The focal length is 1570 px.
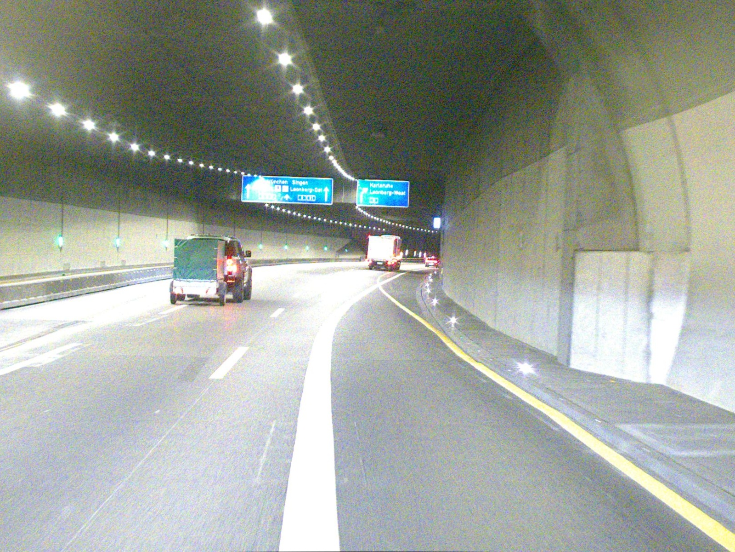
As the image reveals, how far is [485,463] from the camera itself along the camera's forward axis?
11.4m

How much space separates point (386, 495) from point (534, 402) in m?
6.49

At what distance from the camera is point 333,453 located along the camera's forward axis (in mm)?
11759

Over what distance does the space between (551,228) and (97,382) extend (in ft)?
31.3

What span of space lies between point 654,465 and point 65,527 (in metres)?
4.65

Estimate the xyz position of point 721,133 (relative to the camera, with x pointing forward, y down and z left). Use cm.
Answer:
(1597, -143, -359)

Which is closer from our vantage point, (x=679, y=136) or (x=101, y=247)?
(x=679, y=136)

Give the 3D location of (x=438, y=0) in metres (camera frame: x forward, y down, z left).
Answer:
(21.99, -3.82, -0.99)

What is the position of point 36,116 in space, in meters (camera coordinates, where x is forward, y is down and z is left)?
(46.65, -4.70, 9.85)

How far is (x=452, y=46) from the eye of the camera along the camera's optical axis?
26975mm

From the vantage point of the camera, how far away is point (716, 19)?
14494 mm

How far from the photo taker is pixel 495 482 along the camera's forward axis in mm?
10606

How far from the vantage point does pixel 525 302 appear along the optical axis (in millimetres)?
28232

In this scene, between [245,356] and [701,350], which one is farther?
[245,356]

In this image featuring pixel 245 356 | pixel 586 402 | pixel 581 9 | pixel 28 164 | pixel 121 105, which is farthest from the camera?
pixel 28 164

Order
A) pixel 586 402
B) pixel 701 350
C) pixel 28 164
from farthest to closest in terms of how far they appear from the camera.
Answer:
pixel 28 164
pixel 701 350
pixel 586 402

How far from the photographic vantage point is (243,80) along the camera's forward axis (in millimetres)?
33924

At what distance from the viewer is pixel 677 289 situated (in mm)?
17557

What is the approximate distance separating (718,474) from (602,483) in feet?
2.56

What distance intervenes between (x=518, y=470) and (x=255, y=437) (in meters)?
2.56

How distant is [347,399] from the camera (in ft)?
52.7

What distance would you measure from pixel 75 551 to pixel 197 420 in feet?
19.9

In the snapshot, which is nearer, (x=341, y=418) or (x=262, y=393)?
(x=341, y=418)
